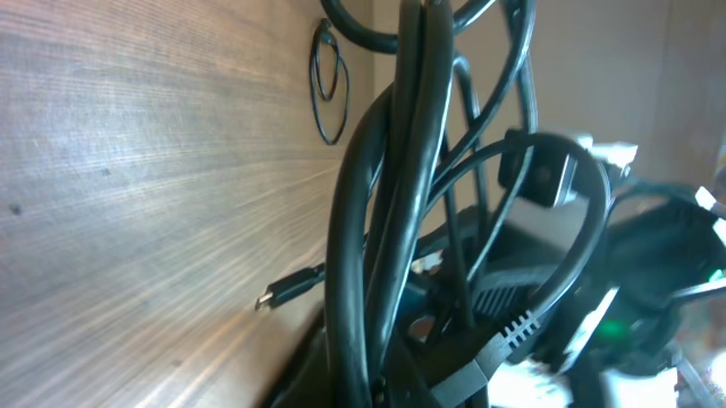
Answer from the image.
Question: Find out if pixel (563, 35) is farther than 20 inches from the camera
a. No b. Yes
Answer: b. Yes

Question: Which is more close to camera, pixel (294, 198) or pixel (575, 329)?
a. pixel (294, 198) b. pixel (575, 329)
Answer: b. pixel (575, 329)

Question: Distance of pixel (146, 206) from the lens?
a. 9.5 inches b. 18.3 inches
Answer: a. 9.5 inches

Question: what depth is pixel (213, 272) at
a. 12.4 inches b. 17.7 inches
Answer: a. 12.4 inches

Question: What's the depth of pixel (368, 59) in this frame?
a. 69.4 inches b. 99.9 inches c. 33.5 inches d. 48.2 inches
Answer: c. 33.5 inches

Question: Pixel (668, 263): more than 5 inches from the lens or not?
a. No b. Yes
Answer: b. Yes

